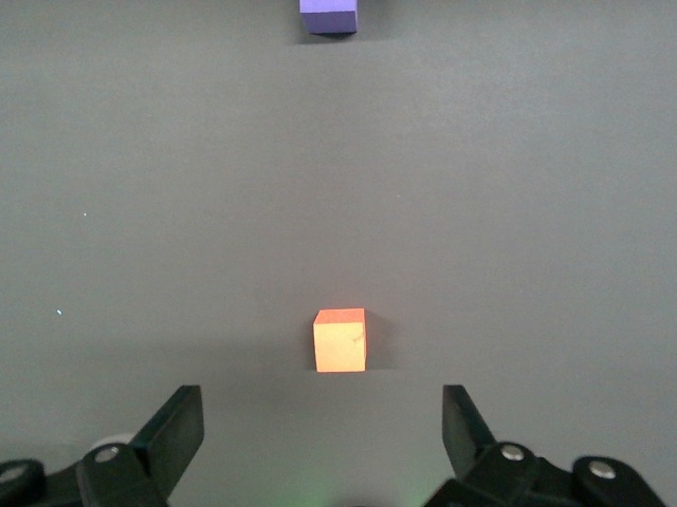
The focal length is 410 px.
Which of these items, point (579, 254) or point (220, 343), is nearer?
point (579, 254)

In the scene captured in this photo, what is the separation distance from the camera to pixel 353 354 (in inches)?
19.69

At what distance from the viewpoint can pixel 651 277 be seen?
0.515m

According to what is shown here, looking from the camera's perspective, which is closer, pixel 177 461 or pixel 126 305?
pixel 177 461

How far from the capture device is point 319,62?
51.1 centimetres

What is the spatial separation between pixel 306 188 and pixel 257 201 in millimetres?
68

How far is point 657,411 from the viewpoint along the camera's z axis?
540 millimetres

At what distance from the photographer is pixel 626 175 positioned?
1.640 ft

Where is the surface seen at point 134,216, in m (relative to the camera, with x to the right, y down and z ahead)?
(-0.284, -0.054, 0.561)

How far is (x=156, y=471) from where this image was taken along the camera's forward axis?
0.385 ft

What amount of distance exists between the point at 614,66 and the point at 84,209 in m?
0.708

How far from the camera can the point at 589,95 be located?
0.490 m

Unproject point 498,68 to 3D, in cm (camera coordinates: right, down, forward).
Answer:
(19.2, -22.8, 49.4)

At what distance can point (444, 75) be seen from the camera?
1.643 feet

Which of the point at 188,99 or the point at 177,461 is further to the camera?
the point at 188,99

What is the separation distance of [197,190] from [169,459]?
1.541 ft

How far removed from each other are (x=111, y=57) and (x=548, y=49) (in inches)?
21.72

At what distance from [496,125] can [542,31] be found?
4.68 inches

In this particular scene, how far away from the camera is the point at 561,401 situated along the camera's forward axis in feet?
1.800

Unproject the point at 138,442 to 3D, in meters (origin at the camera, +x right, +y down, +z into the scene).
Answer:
(-0.059, 0.054, 0.117)

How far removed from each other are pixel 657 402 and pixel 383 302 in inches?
15.25

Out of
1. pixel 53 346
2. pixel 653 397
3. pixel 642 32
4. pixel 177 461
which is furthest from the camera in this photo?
pixel 53 346

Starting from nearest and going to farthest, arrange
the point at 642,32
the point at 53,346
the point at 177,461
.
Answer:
the point at 177,461 < the point at 642,32 < the point at 53,346
